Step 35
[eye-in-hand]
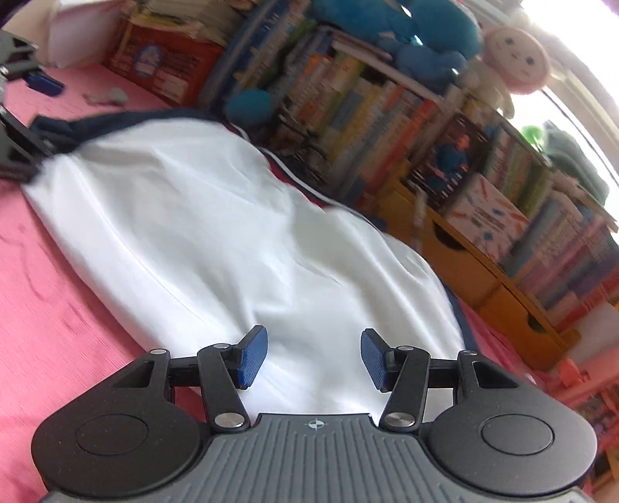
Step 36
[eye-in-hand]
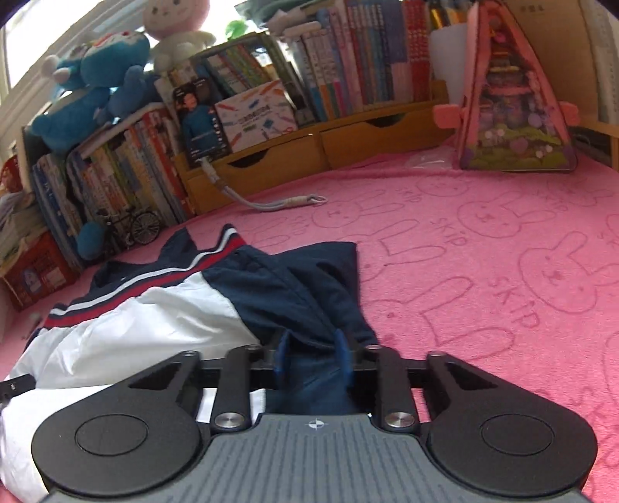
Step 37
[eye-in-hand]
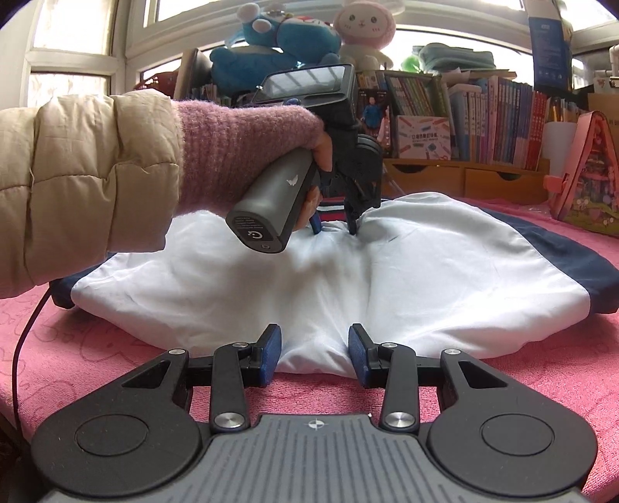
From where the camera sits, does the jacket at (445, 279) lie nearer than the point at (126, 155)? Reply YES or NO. NO
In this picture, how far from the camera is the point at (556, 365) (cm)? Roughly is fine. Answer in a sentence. The camera is 12 cm from the point at (556, 365).
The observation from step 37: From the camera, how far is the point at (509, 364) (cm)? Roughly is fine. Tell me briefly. 12 cm.
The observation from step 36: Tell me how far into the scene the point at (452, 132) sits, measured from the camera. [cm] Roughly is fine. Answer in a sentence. It's 43 cm away.
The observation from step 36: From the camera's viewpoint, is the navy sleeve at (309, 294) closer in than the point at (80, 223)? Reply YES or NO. YES
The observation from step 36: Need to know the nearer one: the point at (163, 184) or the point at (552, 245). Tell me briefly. Looks like the point at (552, 245).
